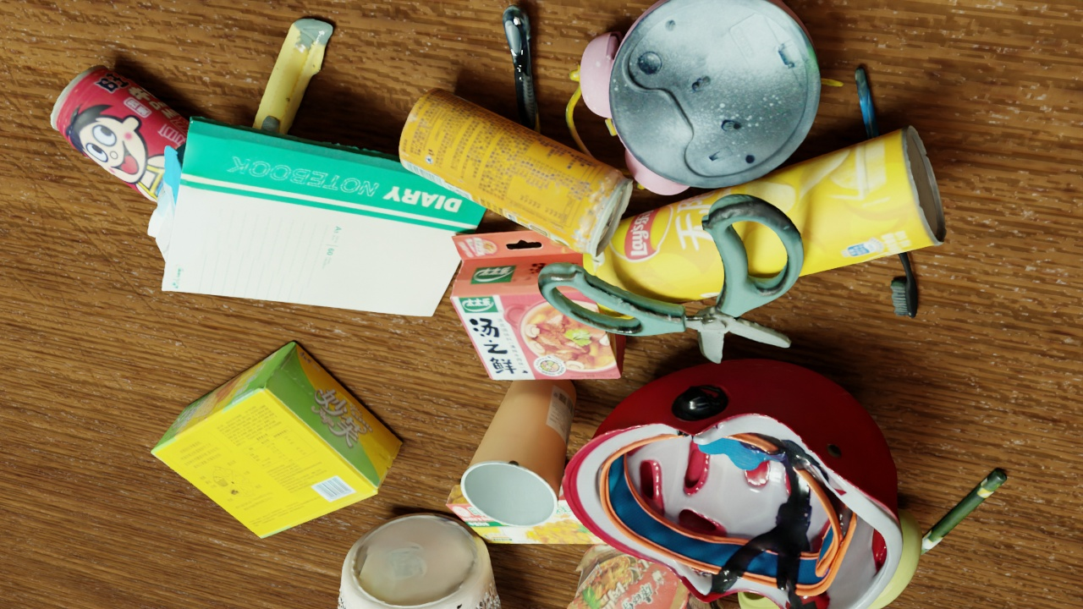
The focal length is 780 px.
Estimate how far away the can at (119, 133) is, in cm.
58.7
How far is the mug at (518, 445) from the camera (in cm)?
64.8
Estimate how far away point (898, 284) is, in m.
0.497
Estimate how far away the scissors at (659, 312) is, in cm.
46.9
